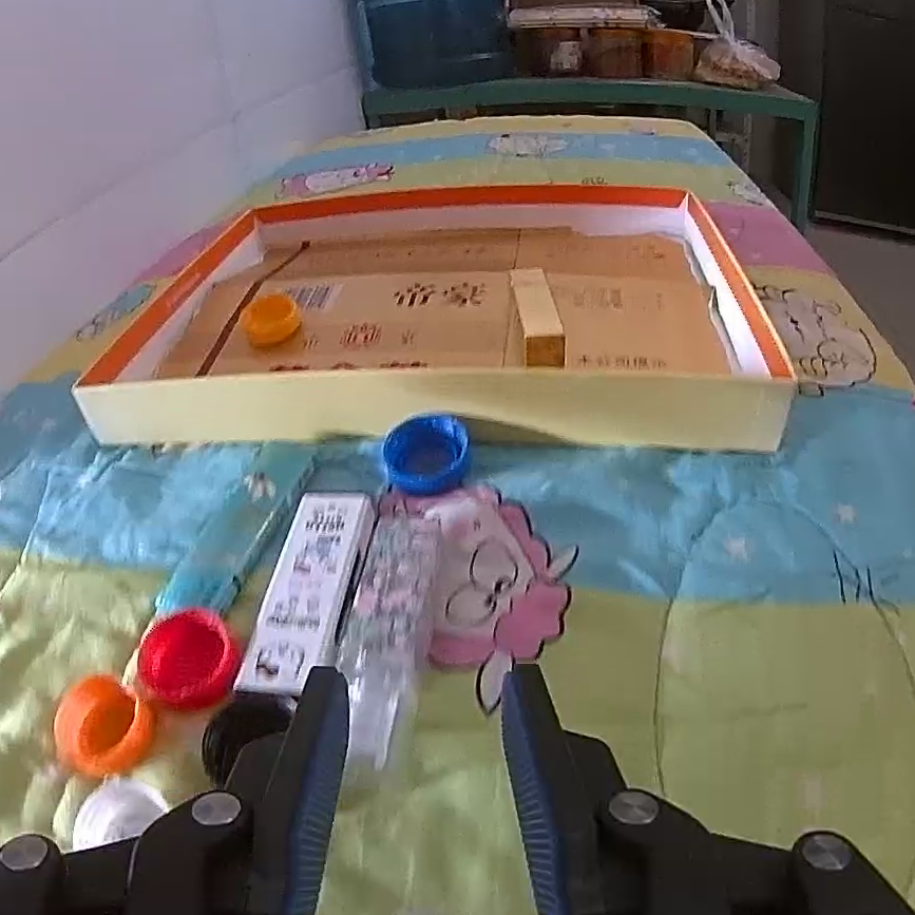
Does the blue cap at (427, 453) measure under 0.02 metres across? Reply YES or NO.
NO.
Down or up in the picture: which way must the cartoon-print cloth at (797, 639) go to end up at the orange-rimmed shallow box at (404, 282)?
up
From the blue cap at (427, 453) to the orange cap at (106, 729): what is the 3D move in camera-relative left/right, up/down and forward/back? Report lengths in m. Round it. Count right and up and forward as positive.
-0.10, -0.09, -0.07
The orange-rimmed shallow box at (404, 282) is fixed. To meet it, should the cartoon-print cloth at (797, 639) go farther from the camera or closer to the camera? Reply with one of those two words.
farther
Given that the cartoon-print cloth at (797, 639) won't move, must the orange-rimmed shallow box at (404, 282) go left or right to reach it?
right
